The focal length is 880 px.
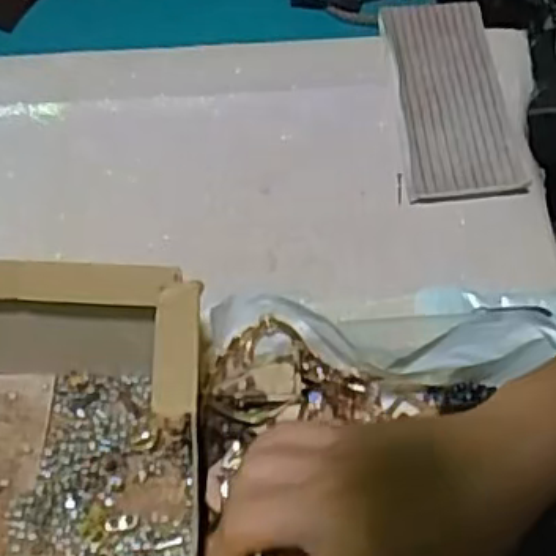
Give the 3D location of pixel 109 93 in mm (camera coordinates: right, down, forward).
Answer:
(-123, -136, 652)

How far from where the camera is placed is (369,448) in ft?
1.148

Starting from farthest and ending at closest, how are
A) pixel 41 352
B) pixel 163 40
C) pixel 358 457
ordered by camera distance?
1. pixel 163 40
2. pixel 41 352
3. pixel 358 457

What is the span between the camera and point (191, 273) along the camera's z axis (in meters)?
0.589

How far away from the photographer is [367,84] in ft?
2.122

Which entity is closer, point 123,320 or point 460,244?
point 123,320

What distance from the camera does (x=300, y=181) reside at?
0.614m

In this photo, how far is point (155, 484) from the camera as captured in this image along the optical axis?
497mm

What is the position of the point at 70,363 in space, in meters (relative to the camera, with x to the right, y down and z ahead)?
(-0.121, 0.049, 0.534)

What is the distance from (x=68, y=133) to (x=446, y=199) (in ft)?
0.896

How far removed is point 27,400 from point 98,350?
0.052 metres

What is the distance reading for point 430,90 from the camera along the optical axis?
63.9cm

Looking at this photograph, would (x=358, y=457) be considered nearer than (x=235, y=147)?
Yes

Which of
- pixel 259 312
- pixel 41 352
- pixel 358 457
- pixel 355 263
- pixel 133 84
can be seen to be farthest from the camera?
pixel 133 84

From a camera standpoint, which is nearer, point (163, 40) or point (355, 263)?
point (355, 263)

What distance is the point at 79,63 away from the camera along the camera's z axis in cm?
66.9

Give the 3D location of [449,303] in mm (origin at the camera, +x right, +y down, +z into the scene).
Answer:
(110, 16, 560)

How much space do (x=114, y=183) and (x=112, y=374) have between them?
15.4cm

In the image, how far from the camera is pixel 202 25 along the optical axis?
93.9cm

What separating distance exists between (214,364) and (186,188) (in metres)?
0.202

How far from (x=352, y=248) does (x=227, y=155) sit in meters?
0.115

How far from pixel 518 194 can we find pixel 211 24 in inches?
18.38

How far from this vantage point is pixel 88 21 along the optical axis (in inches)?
36.85
